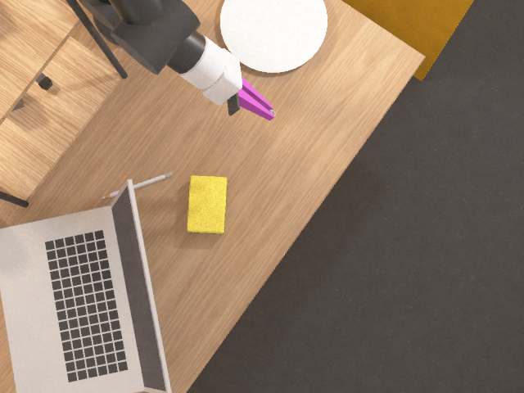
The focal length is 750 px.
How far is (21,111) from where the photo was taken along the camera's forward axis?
1.44m

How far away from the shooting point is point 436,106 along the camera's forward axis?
2.07m

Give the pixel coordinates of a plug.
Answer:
[44,82]

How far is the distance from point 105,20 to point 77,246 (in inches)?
16.52

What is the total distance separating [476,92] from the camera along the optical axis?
6.797 feet

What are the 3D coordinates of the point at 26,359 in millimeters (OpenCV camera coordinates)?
(-434, 300, 1379)

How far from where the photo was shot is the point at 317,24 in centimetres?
145.2

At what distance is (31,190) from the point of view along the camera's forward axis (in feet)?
4.67

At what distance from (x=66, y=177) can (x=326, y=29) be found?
0.57m

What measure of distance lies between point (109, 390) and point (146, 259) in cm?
31.9

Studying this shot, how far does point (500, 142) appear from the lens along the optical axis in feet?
6.73

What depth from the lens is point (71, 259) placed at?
4.596 ft

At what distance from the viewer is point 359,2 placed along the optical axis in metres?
1.88

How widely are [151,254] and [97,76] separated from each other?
361 mm

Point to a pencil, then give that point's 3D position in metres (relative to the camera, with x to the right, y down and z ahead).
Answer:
[143,183], at (-0.225, -0.024, 1.422)

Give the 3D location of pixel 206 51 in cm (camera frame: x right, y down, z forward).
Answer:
(-8.4, -22.1, 113.7)

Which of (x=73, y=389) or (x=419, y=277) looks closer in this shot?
(x=73, y=389)

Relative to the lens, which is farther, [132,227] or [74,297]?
[74,297]
